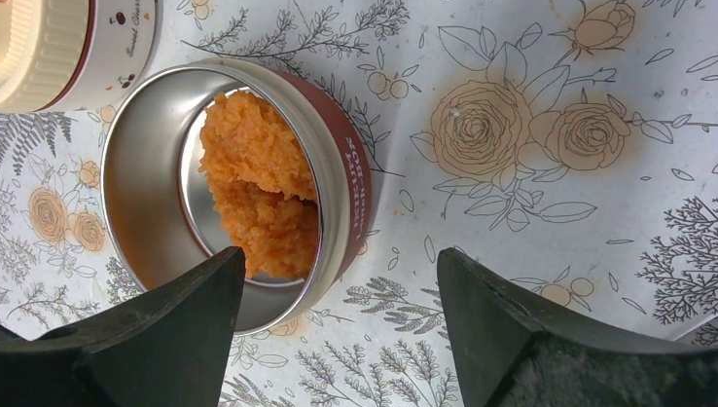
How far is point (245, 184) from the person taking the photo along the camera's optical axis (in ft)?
0.599

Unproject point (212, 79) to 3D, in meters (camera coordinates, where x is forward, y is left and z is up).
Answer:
(0.178, 0.063, 0.053)

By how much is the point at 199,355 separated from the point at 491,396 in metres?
0.070

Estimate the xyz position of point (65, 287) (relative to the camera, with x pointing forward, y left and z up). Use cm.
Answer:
(29.1, 21.1, -6.0)

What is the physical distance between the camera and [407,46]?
0.181 metres

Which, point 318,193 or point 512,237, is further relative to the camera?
point 512,237

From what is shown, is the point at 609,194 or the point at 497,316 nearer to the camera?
the point at 497,316

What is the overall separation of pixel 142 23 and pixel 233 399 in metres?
0.220

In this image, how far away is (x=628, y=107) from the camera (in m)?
0.158

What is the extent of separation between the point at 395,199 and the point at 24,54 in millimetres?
172

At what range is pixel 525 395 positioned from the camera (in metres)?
0.079

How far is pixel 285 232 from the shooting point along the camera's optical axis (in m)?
0.172

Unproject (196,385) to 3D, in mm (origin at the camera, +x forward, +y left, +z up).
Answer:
(100, 40, -44)

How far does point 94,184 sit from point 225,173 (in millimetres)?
148

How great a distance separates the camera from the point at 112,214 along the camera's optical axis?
18.4 cm

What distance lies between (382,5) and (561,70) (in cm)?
7.8

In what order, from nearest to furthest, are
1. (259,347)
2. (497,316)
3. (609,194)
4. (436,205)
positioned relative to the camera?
(497,316) < (609,194) < (436,205) < (259,347)

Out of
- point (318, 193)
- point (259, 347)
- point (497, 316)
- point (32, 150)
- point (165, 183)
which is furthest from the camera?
point (32, 150)

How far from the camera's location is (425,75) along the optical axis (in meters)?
0.180

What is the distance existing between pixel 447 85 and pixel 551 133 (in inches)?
1.81

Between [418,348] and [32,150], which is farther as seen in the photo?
[32,150]

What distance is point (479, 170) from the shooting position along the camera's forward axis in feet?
0.592

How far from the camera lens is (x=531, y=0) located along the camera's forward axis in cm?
16.2
